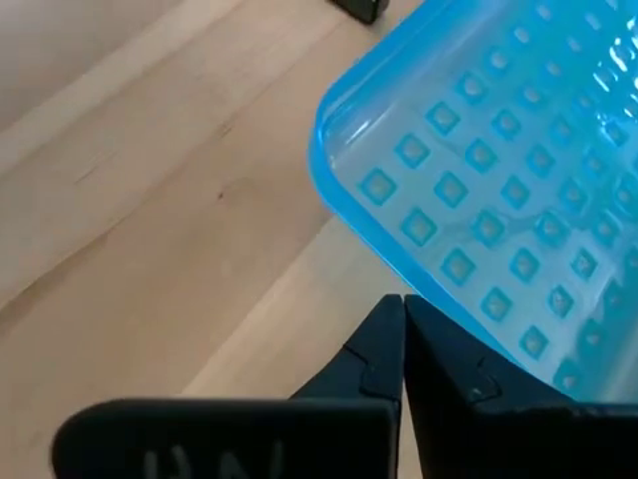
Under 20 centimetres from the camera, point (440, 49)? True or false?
true
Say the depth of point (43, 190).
14.0 centimetres
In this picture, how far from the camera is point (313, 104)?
15.9 centimetres
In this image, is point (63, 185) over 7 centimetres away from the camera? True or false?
true
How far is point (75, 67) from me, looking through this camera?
15.5 centimetres
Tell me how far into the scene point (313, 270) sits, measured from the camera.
13.8 centimetres
